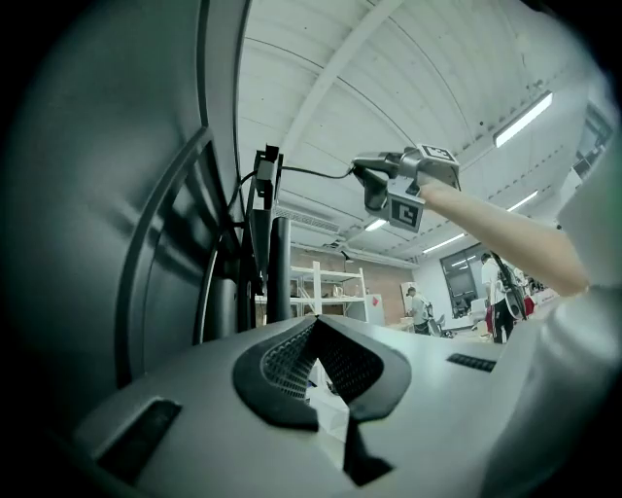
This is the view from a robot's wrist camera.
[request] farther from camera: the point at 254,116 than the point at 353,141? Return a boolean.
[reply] false
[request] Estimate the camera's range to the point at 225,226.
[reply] The distance from the camera to the point at 225,226 comes out to 26 cm.
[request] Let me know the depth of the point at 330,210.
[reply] From the viewpoint of this photo, the point at 330,210 is 248 cm away.
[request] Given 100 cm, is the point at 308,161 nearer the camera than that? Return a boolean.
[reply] false
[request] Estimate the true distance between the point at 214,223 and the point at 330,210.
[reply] The segment joining the point at 214,223 and the point at 330,210 has a length of 239 cm.
